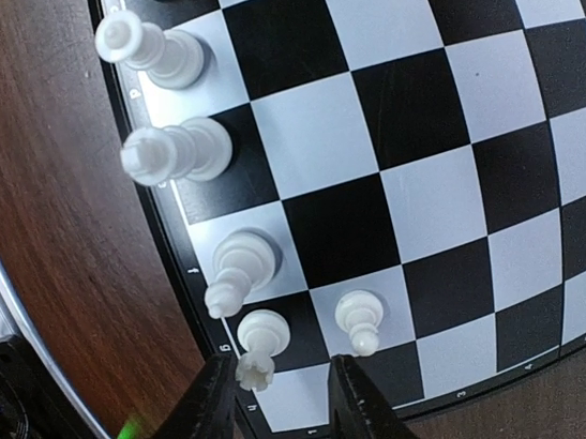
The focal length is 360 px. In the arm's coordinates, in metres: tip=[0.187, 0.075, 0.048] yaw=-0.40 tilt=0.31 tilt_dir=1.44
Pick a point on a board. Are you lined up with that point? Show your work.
Board: pixel (406, 80)
Going straight down, the gripper lands at: (286, 332)
Error right in the picture ≈ 0.038 m
Error up in the picture ≈ 0.082 m
Picture right, in the arm's axes = (cos(yaw), sin(yaw)) = (cos(-0.40), sin(-0.40)) = (0.921, -0.389)
Picture up, in the arm's axes = (-sin(yaw), cos(yaw)) = (0.389, 0.921)
Move = error right · picture right + error up · picture up = 0.038 · (0.921, -0.389) + 0.082 · (0.389, 0.921) = (0.067, 0.061) m
Goal = tip + move = (0.187, 0.075) + (0.067, 0.061) = (0.254, 0.136) m
Distance to move = √(0.067² + 0.061²) = 0.091 m
Lined up (within 0.02 m)? 0.091 ≥ 0.02, so no
